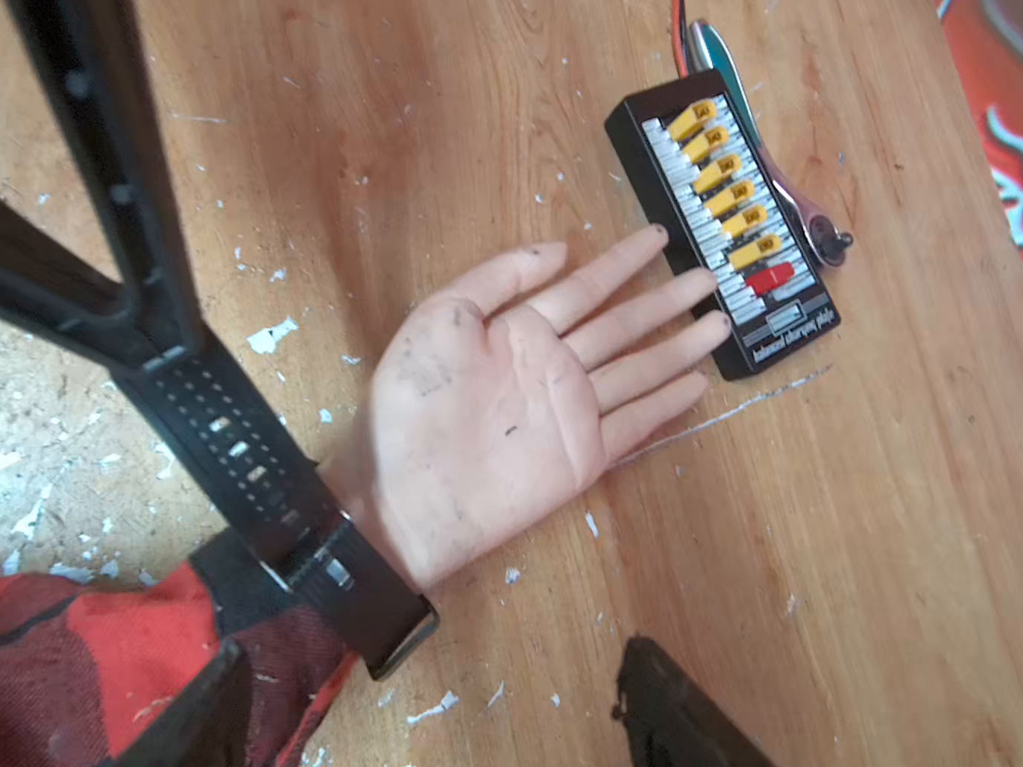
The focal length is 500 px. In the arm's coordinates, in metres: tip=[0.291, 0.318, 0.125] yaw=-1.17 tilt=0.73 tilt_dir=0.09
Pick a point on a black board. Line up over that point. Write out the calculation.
Black board: at (726, 227)
Spot straight below the gripper: (367, 585)
Error right in the picture ≈ 0.171 m
Error up in the picture ≈ 0.157 m
Picture right, in the arm's axes = (cos(yaw), sin(yaw)) = (cos(-1.17), sin(-1.17)) = (0.390, -0.921)
Picture up, in the arm's axes = (-sin(yaw), cos(yaw)) = (0.921, 0.390)
Move = error right × picture right + error up × picture up = 0.171 × (0.390, -0.921) + 0.157 × (0.921, 0.390) = (0.211, -0.096) m
Goal = tip + move = (0.291, 0.318) + (0.211, -0.096) = (0.502, 0.222) m
Distance to move = √(0.211² + (-0.096)²) = 0.232 m
Lined up already (within 0.02 m)? 0.232 ≥ 0.02, so no
